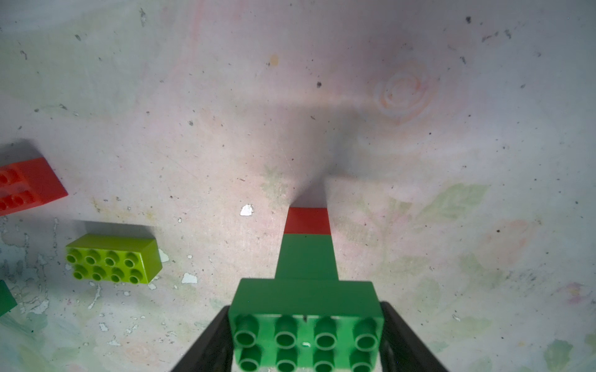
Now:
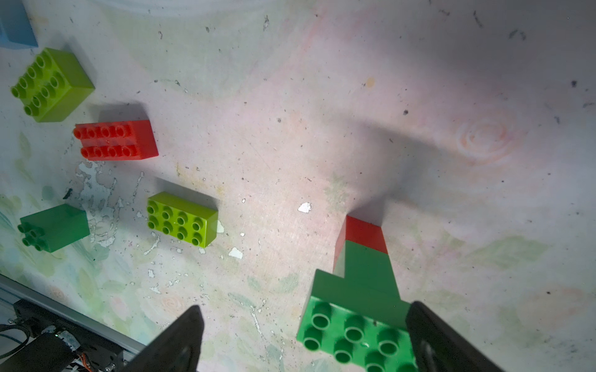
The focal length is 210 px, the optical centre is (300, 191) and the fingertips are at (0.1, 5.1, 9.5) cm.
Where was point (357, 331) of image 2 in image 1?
[286, 335]
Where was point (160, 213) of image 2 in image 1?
[84, 259]
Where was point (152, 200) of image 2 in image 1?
[72, 247]
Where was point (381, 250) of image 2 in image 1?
[325, 233]
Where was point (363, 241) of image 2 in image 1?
[304, 230]
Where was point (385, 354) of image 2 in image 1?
[325, 348]
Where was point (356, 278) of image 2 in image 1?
[290, 273]
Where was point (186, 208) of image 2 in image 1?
[113, 246]
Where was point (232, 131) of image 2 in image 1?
[143, 147]
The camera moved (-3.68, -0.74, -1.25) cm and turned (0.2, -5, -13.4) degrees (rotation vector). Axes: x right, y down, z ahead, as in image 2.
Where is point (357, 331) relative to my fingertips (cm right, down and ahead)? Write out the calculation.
Match in image 1: (286, 335)
Lens distortion: small
Corrected for the turn = (286, 335) rotated by (-0.2, 5, 13.4) degrees = (271, 330)
Shift in x = 271 − 357 = -86 px
Pixels from centre = 271 − 300 = -29 px
Depth = (focal length × move right − pixels from centre × move ahead) ÷ shift = (210 × (-3.68) − (-29) × (-1.25)) ÷ (-86) = (-772.8 − 36.25) ÷ (-86) = -809.05 ÷ (-86) = 9.4 cm
Right of the camera ≈ 2.5 cm
Down from the camera ≈ 5.8 cm
From the fingertips = (right, down, depth) − fingertips = (2.5, 5.8, 9.4) − (0.1, 5.1, 9.5) = (2.4, 0.7, -0.1) cm
Between the fingers? maybe
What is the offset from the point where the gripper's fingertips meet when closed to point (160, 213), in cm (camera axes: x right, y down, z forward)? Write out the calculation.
Match in image 1: (84, 259)
Lens distortion: small
Corrected for the turn = (84, 259) rotated by (-0.2, 5, 13.4) degrees = (110, 209)
Shift in x = 110 − 160 = -50 px
Pixels from centre = 110 − 300 = -190 px
Depth = (focal length × move right − pixels from centre × move ahead) ÷ shift = (210 × (-3.68) − (-190) × (-1.25)) ÷ (-50) = (-772.8 − 237.5) ÷ (-50) = -1010.3 ÷ (-50) = 20.2 cm
Right of the camera = (x − centre x) × depth ÷ focal length = (160 − 300) × 20.2 ÷ 210 = -13.5 cm
Down from the camera = (y − centre y) × depth ÷ focal length = (213 − 191) × 20.2 ÷ 210 = 2.1 cm
From the fingertips = (right, down, depth) − fingertips = (-13.5, 2.1, 20.2) − (0.1, 5.1, 9.5) = (-13.6, -3.0, 10.7) cm
Between the fingers? no
